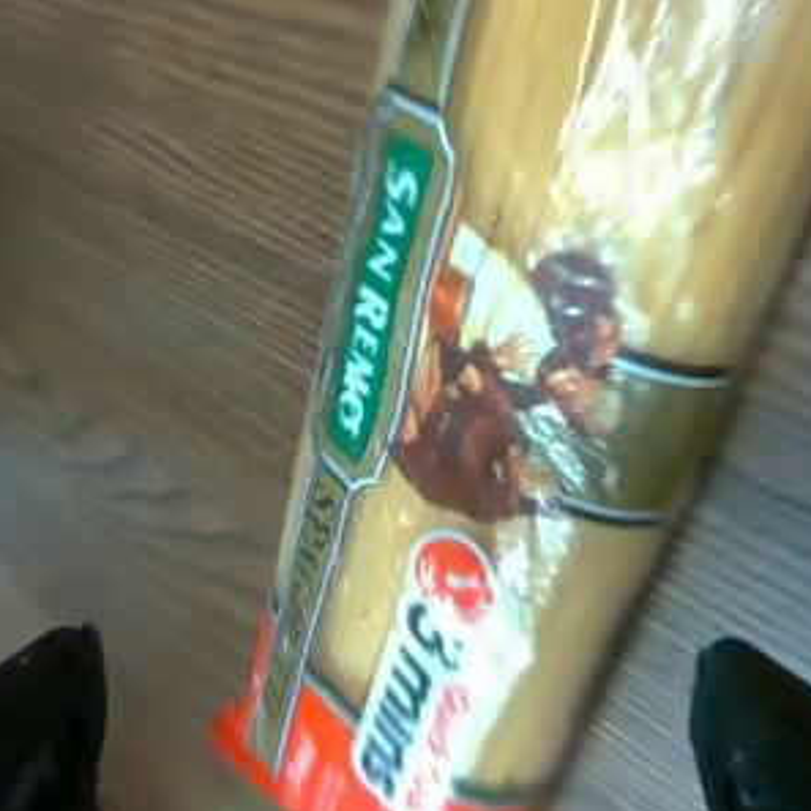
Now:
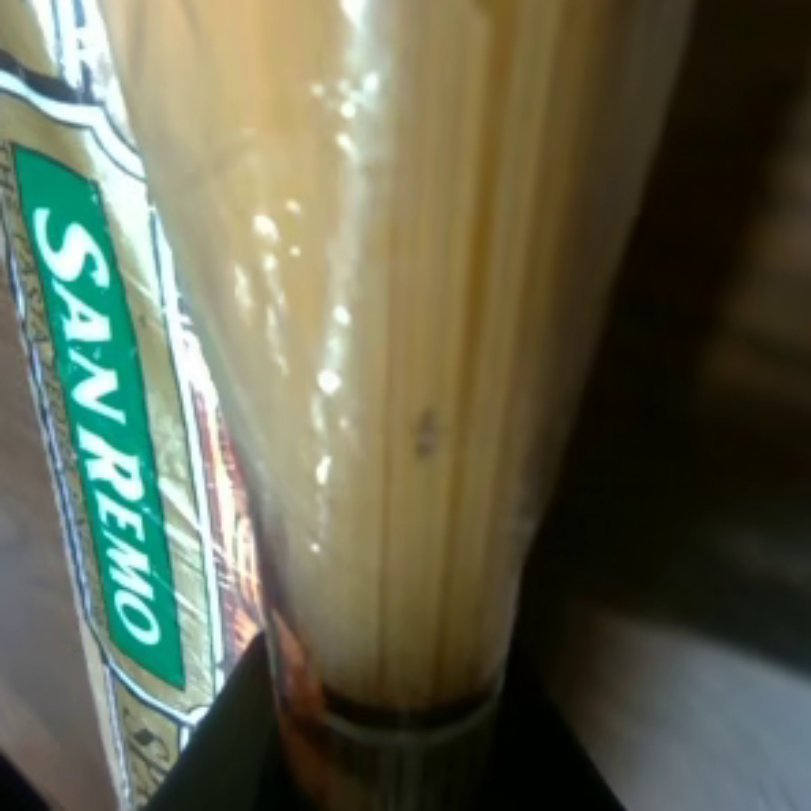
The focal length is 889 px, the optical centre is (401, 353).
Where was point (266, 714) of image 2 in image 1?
on the gripper
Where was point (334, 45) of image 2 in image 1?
[562, 147]
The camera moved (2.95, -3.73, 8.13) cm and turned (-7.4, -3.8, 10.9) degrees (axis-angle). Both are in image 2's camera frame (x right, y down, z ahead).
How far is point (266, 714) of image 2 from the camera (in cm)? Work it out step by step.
Match in image 1: it moves with the camera, so can't triangulate
Depth: about 7.2 cm
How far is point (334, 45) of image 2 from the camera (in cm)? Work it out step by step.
Match in image 1: (562, 147)
Lens distortion: small
Without the rotation = (562, 147) rotated by (7.4, 3.8, -10.9) degrees = (576, -16)
Disparity in x = 576 - 334 = 242 px
Pixels from centre = 576 - 401 = 175 px
Depth = (focal length * move right - pixels from centre * move ahead) / disparity = (889 * 2.95 - 175 * 8.13) / 242 = (2622.55 - 1422.75) / 242 = 1199.8 / 242 = 5.0 cm
